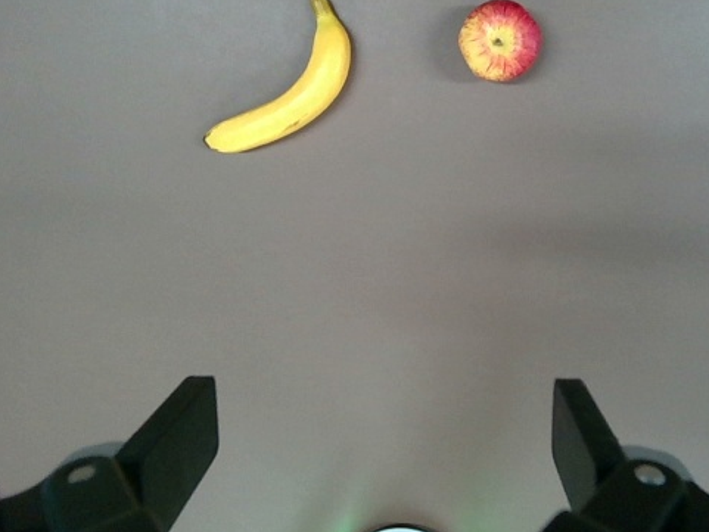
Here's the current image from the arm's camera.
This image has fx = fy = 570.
Would shifting the banana to the right, in the camera's view, reduce its clearance from the apple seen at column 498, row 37? yes
Suppose the apple gets bumped rightward in the photo. Does that move it toward the centre? no
Which side of the photo, top or bottom, should a crop start from so that the banana disappears before the apple? bottom
Taking leftward in the camera view as positive, is the sideways position of the banana minus that of the gripper negative or positive? positive
If a waterline drawn on the image rose steadily from its bottom edge, which of the banana or the apple would it reach first? the banana
